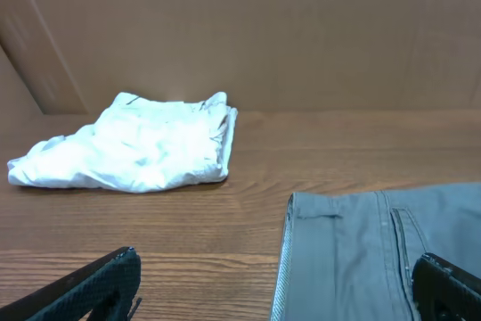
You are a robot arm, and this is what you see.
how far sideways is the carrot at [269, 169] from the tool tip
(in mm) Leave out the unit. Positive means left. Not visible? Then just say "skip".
skip
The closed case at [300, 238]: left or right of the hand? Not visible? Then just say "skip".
skip
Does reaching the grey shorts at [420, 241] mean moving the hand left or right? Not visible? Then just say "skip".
right
